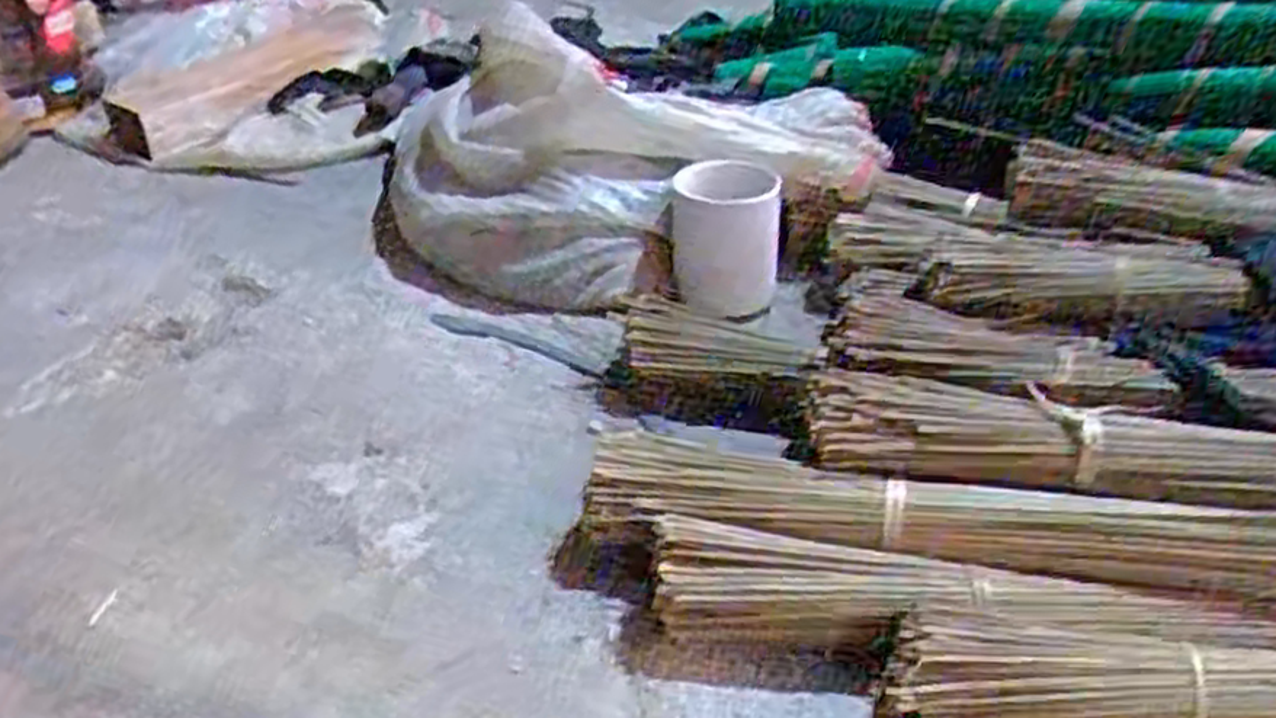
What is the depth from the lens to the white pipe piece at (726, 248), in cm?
81.5
